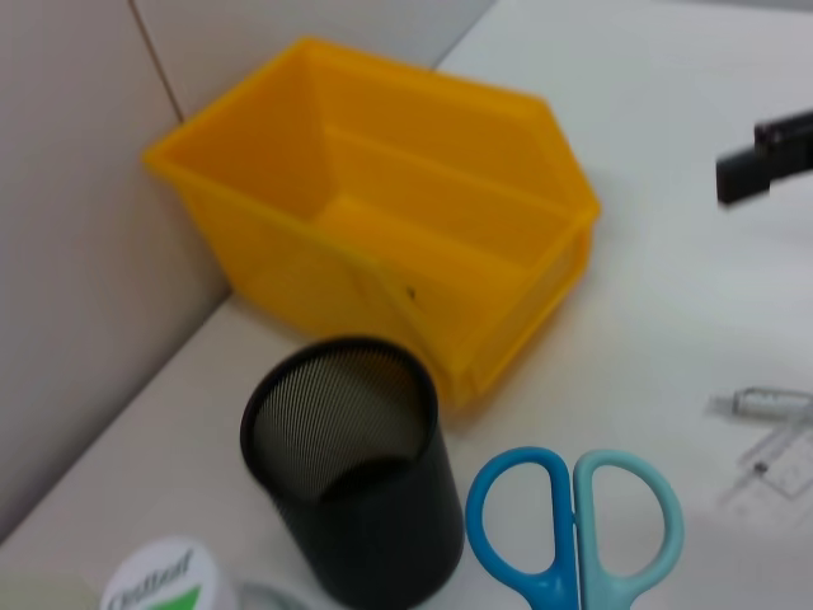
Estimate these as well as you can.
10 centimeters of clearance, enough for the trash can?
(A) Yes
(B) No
(B) No
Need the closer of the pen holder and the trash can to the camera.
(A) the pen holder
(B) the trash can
(A) the pen holder
